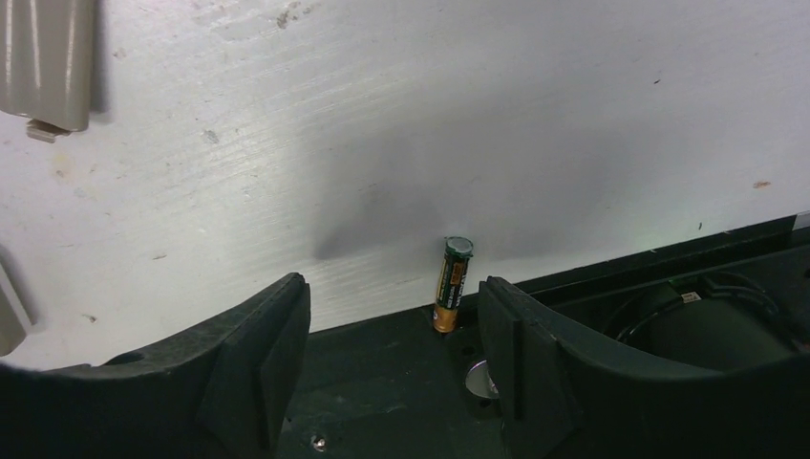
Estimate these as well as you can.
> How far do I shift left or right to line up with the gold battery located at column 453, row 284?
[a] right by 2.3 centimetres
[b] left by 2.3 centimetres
a
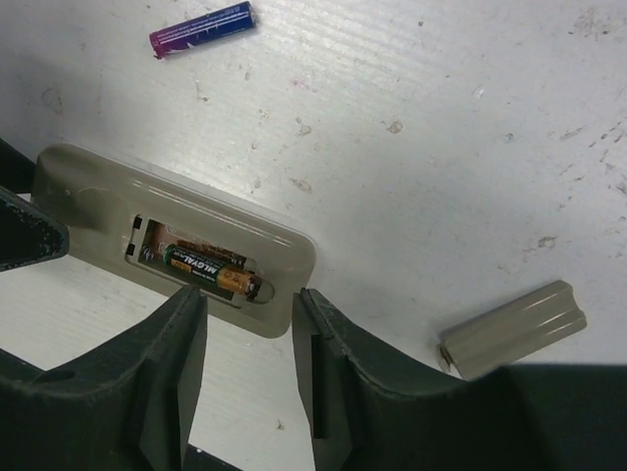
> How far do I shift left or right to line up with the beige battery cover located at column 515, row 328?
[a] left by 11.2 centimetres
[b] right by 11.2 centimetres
b
